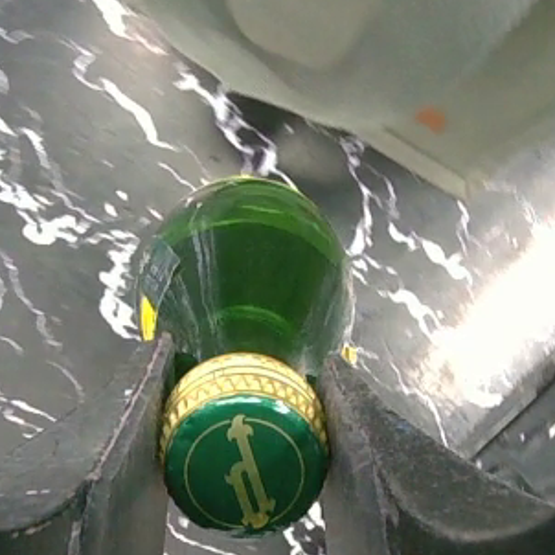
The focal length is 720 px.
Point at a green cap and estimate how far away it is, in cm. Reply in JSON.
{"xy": [245, 445], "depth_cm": 10.9}
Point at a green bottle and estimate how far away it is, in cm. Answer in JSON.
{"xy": [241, 271], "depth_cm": 16.5}
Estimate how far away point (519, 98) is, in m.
0.292
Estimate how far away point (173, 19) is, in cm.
29.4
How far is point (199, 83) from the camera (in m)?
0.454
